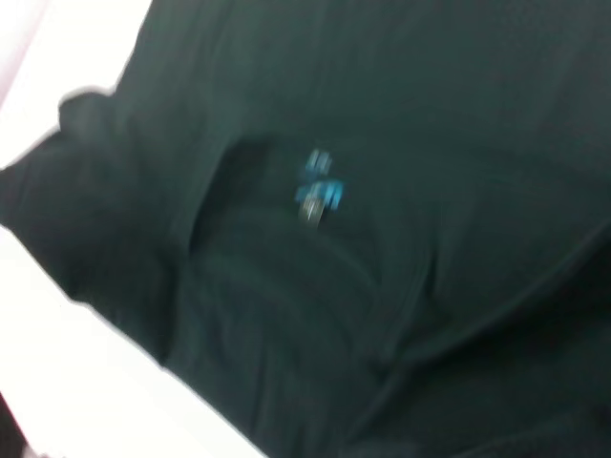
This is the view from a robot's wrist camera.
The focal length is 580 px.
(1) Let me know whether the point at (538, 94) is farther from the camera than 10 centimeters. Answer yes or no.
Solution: Yes
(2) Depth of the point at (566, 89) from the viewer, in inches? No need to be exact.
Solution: About 10 inches
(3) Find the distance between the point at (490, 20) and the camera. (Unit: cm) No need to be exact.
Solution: About 30 centimeters
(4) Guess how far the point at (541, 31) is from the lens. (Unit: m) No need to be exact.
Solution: About 0.28 meters
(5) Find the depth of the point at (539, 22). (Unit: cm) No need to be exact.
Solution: About 28 centimeters
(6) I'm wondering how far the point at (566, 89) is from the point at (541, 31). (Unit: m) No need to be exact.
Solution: About 0.03 meters
